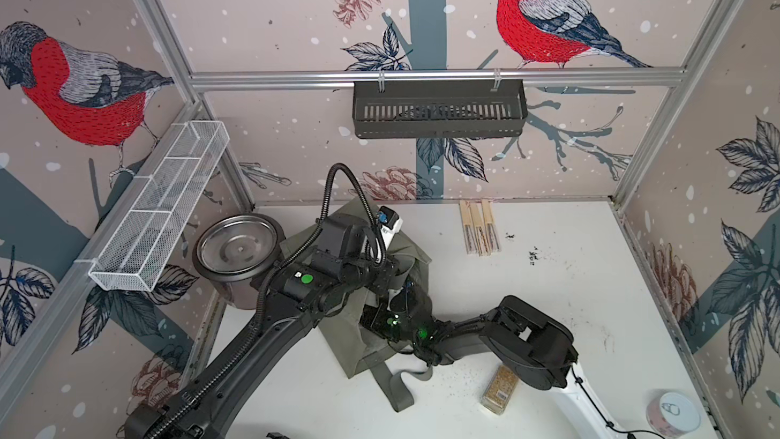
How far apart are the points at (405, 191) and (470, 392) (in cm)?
64.8
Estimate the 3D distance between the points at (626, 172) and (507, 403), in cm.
80.7
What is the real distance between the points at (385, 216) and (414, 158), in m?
0.53
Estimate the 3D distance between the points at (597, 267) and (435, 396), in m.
0.58
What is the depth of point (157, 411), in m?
0.41
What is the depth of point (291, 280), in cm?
53.1
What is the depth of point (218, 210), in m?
1.13
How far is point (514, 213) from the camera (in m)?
1.22
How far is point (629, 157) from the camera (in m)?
1.15
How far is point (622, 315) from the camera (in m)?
0.97
